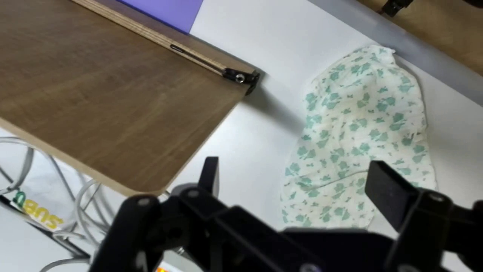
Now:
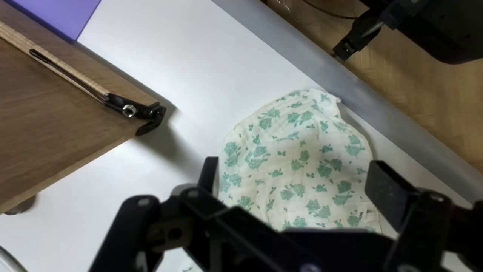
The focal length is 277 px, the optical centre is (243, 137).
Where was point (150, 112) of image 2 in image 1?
[252, 78]
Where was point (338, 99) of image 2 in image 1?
[393, 51]
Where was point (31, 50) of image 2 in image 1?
[171, 45]
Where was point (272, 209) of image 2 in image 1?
[343, 139]
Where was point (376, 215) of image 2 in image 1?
[424, 136]
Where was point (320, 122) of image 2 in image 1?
[376, 70]
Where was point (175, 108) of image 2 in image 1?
[265, 73]
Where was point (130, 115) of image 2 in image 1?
[241, 81]
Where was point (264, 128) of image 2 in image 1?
[333, 79]
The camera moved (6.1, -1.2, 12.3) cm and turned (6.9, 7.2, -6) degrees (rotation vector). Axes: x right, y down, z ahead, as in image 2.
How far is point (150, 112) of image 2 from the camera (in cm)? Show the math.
In image 1: (252, 78)
Lens distortion: small
Corrected for the turn = (252, 78) rotated by (-6.9, -7.2, 6) degrees = (222, 111)
Parallax in x = 222 - 150 = 72 px
Pixels from centre = 222 - 243 = -21 px
Depth = (focal length * move right - pixels from centre * move ahead) / parallax = (277 * 6.1 - (-21) * 12.3) / 72 = (1689.7 - (-258.3)) / 72 = 1948 / 72 = 27.1 cm
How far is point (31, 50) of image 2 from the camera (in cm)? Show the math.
In image 1: (171, 45)
Lens distortion: small
Corrected for the turn = (171, 45) rotated by (-6.9, -7.2, 6) degrees = (144, 69)
Parallax in x = 144 - 31 = 113 px
Pixels from centre = 144 - 243 = -99 px
Depth = (focal length * move right - pixels from centre * move ahead) / parallax = (277 * 6.1 - (-99) * 12.3) / 113 = (1689.7 - (-1217.7)) / 113 = 2907.4 / 113 = 25.7 cm
